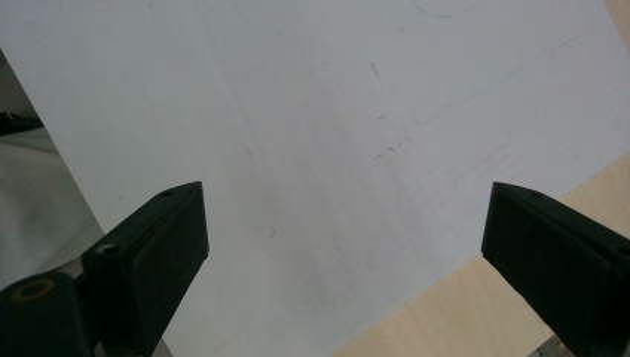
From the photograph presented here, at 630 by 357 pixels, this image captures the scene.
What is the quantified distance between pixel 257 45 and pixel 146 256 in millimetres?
221

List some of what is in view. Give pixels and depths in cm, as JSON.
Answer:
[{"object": "white sheet", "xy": [312, 134], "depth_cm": 25.5}]

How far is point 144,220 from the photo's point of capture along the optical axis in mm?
72

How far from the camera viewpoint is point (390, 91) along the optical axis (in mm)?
271

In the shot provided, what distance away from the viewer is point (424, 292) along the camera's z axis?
28.7cm

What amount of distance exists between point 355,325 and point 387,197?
104 millimetres

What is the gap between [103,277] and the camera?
0.059m

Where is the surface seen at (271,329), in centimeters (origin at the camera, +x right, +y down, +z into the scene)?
(-3.2, 11.3, 24.0)

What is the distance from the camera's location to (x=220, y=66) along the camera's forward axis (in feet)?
0.800

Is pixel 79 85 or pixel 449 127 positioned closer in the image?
pixel 79 85

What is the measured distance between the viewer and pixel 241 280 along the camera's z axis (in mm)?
238

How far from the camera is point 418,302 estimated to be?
286mm

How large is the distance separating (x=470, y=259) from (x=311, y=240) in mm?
141

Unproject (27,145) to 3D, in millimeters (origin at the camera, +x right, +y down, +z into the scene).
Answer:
(-302, -35, 337)

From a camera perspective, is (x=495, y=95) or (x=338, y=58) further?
(x=495, y=95)

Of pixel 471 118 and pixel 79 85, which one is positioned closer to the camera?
pixel 79 85

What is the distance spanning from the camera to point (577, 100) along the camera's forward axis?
0.312m

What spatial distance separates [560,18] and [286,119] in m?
0.292
